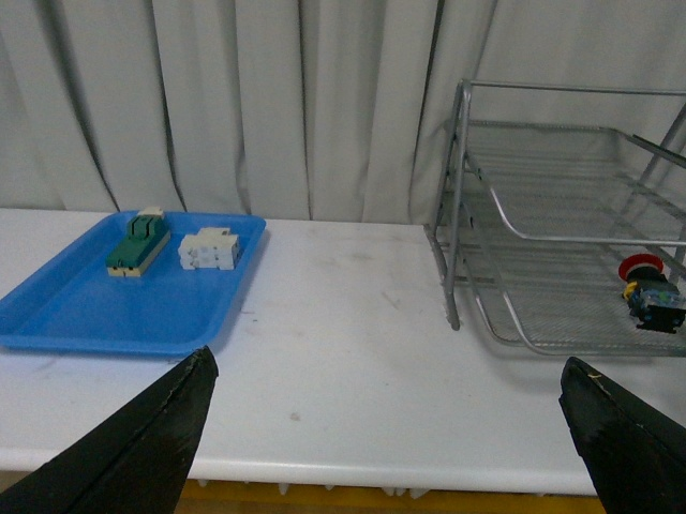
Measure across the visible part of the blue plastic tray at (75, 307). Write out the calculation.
Physical size ≈ 26.6 cm
Edges: (28, 278), (238, 287)
Apparent size = √((238 - 28)² + (287 - 278)²) = 210 px
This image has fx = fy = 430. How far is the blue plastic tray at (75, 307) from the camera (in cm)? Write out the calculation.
Depth = focal length × physical size / apparent size = 430 × 26.6 / 210 = 54.5 cm
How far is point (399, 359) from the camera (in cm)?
47.2
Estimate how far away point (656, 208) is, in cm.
54.3
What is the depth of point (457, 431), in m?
0.39
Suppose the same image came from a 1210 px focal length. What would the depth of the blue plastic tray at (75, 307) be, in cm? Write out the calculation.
Depth = focal length × physical size / apparent size = 1210 × 26.6 / 210 = 153.3 cm
